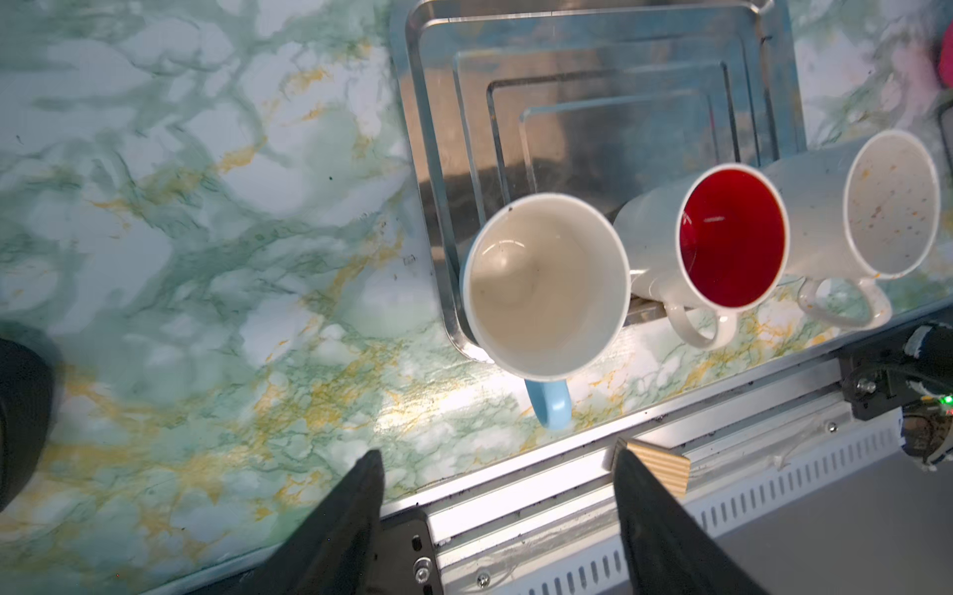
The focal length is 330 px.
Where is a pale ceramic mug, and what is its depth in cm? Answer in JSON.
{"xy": [858, 189], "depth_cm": 25.8}
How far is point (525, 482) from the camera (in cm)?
26.6
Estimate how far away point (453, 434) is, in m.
0.254
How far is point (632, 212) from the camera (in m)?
0.252
